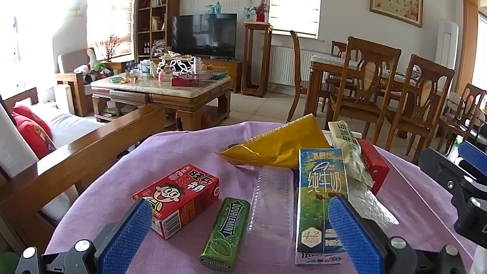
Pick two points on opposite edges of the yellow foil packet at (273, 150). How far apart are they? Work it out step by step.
Actual size ≈ 5.1 cm
Endpoints: (266, 132), (281, 167)
Size in pixels = sqrt((281 - 266)^2 + (167 - 132)^2) = 38 px
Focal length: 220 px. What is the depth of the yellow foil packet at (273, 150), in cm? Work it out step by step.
Distance from the camera = focal length * actual size / size in pixels = 220 * 5.1 / 38 = 29.5 cm
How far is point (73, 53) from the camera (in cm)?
242.9
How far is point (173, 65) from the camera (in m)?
2.167
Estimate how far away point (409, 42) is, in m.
2.560
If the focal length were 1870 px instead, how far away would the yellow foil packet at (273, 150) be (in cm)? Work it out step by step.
Distance from the camera = focal length * actual size / size in pixels = 1870 * 5.1 / 38 = 251.0 cm
